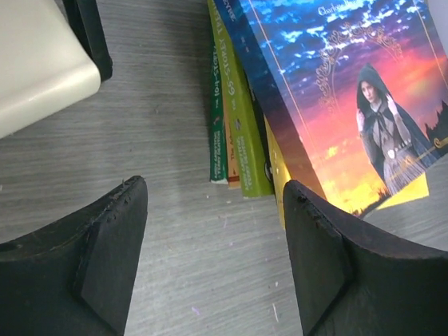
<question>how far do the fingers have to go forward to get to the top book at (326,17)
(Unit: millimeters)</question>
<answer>116 mm</answer>
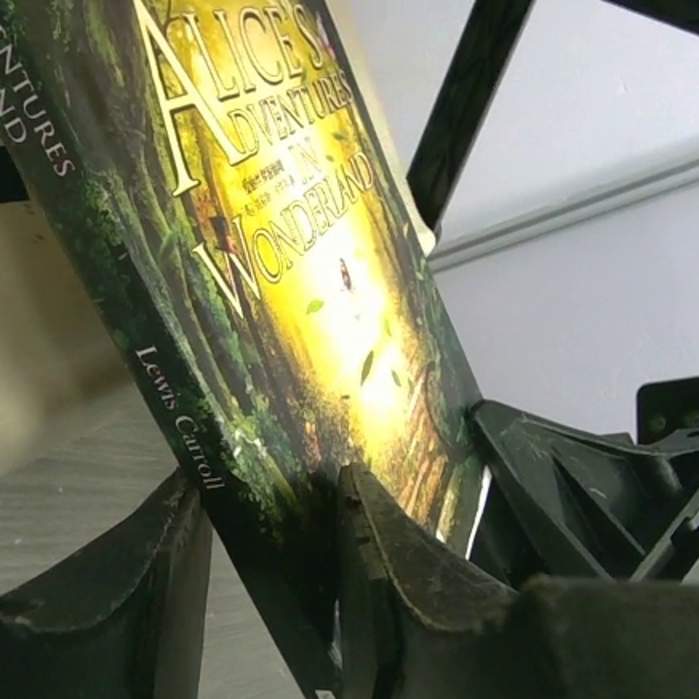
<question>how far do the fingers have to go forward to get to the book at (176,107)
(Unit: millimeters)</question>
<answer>37 mm</answer>
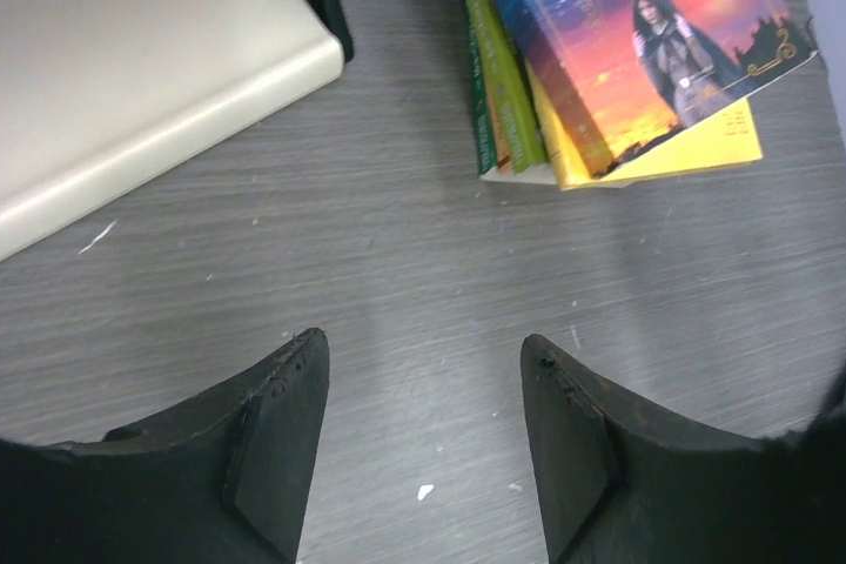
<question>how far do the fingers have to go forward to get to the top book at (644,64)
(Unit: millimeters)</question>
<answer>177 mm</answer>
